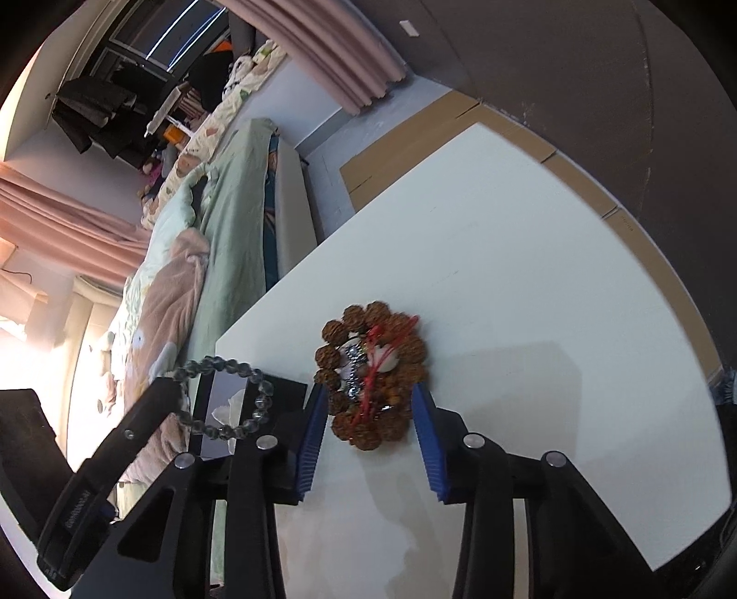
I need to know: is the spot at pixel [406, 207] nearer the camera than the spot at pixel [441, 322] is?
Nope.

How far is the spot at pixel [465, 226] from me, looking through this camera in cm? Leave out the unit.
19.3

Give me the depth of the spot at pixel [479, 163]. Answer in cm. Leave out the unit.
20.0

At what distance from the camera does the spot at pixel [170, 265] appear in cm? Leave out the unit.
55.3

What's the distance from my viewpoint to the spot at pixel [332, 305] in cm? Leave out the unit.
25.3

